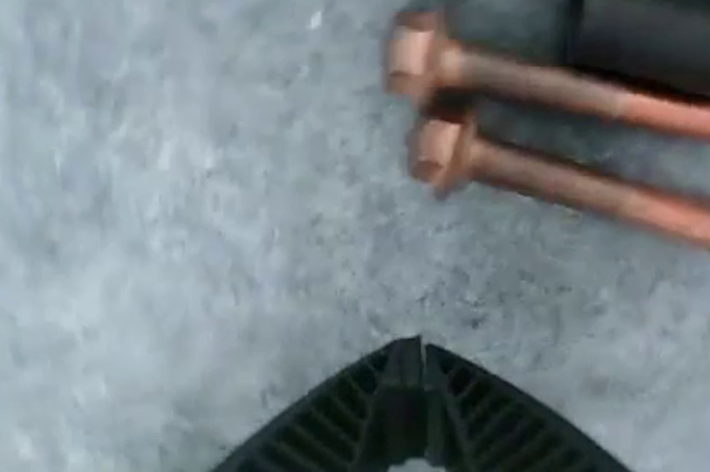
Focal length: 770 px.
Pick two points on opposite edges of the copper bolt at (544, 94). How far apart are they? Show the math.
Real size ≈ 6.1 cm
Opposite edges: (389, 47), (676, 134)
Size in the image = √((676 − 389)² + (134 − 47)²) = 300 px
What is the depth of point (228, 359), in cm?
17.7
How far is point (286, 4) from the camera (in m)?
0.152
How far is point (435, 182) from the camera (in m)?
0.152
